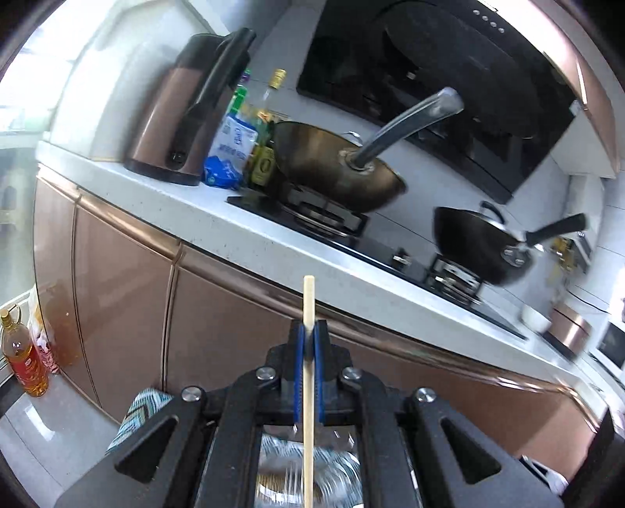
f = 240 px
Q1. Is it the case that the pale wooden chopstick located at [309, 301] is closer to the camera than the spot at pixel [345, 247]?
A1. Yes.

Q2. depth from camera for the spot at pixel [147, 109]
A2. 26.3 centimeters from the camera.

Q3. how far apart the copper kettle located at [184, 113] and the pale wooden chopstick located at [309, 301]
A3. Roughly 32.3 centimeters.

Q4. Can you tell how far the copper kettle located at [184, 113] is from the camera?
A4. It's about 25.9 centimeters away.

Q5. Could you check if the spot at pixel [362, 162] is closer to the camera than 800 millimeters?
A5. Yes.

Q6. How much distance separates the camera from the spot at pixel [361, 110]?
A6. It's roughly 65.4 centimeters from the lens.

